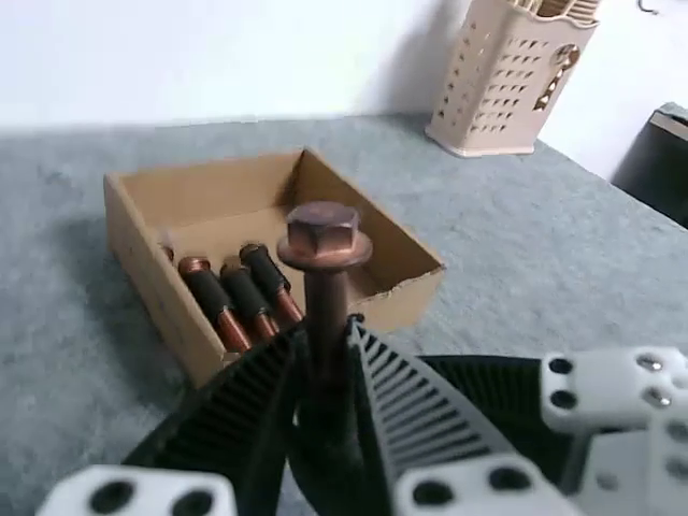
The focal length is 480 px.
[request] How much distance separates the camera from the spot at pixel 581,232?
a) 106.3 centimetres
b) 24.0 centimetres
c) 223.7 centimetres
d) 50.5 centimetres
[reply] d
[request] How much distance separates the camera from the spot at pixel 343,73?
a) 55.7 centimetres
b) 11.6 centimetres
c) 25.4 centimetres
[reply] a
[request] How much distance separates the camera from the spot at pixel 452,161?
a) 33.1 centimetres
b) 57.4 centimetres
[reply] b
[request] How much distance separates the camera from the spot at pixel 75,83?
a) 160.9 centimetres
b) 40.5 centimetres
c) 101.6 centimetres
d) 64.1 centimetres
[reply] b
[request] How much distance separates the camera from the spot at pixel 415,52?
a) 227.4 centimetres
b) 145.7 centimetres
c) 93.3 centimetres
d) 59.8 centimetres
[reply] d
